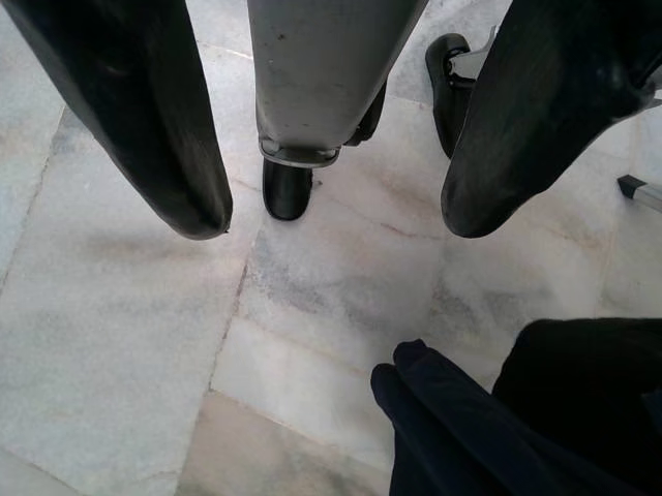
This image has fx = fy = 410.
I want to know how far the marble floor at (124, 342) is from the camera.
about 58.0 cm
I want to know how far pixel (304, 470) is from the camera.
about 59.1 cm
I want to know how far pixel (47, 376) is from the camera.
about 57.4 cm
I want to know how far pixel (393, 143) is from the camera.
about 60.8 cm
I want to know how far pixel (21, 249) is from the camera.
about 57.2 cm
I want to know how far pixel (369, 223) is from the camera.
about 60.6 cm
